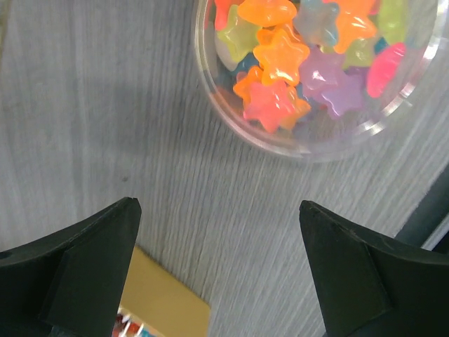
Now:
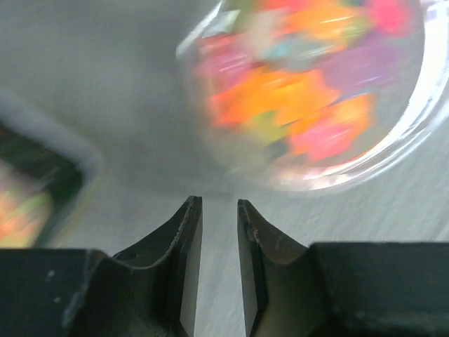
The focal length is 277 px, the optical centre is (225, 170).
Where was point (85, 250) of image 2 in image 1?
on the gripper
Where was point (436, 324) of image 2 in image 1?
on the gripper
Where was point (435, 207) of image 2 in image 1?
out of view
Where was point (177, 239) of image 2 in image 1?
on the gripper
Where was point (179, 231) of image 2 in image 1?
on the gripper
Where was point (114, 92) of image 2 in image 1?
out of view
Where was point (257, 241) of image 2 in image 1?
on the gripper
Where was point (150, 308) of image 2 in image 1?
on the gripper
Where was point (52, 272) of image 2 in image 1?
on the gripper
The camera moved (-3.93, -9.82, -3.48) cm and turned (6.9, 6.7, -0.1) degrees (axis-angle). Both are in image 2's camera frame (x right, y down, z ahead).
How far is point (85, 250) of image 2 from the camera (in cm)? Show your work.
Same point in image 1: it moves with the camera, so can't triangulate
Depth ≈ 3.4 cm
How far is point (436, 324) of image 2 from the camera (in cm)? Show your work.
Same point in image 1: it moves with the camera, so can't triangulate
Depth ≈ 2.9 cm
